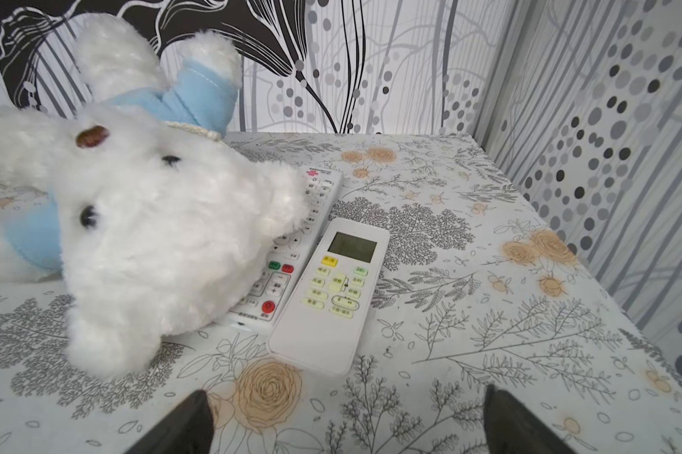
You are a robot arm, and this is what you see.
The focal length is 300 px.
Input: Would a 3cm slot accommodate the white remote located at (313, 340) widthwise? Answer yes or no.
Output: No.
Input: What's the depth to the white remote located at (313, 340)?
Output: Estimated at 18.4cm.
